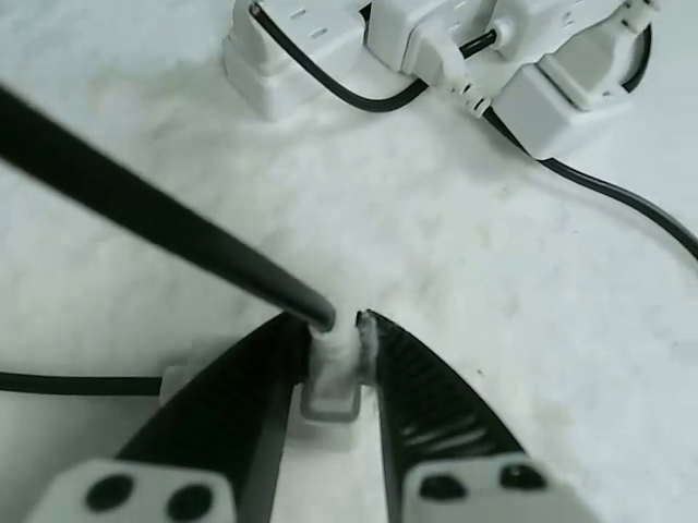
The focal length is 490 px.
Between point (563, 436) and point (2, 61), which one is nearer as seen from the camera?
point (563, 436)

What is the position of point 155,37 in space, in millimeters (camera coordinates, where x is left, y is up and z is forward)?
(82, 90, 198)

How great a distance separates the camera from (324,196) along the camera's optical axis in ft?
0.585

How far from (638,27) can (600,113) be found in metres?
0.028

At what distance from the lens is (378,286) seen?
0.167 m

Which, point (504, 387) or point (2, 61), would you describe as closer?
point (504, 387)

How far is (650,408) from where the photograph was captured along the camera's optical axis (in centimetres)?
16.0

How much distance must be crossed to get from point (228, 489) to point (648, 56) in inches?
9.55

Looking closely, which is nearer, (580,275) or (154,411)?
(154,411)

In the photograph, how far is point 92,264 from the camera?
16.1 cm

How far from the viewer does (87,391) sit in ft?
0.474

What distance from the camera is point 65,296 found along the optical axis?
6.13 inches

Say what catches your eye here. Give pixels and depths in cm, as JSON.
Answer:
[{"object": "small white plug", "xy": [329, 376], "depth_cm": 12.2}]

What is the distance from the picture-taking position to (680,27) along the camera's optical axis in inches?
9.07

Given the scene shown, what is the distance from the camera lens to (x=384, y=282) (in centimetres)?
16.8

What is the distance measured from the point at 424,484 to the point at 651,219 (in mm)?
159

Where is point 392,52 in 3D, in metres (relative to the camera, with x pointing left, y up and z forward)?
(-0.013, 0.083, 0.195)

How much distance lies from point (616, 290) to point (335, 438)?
0.367 feet
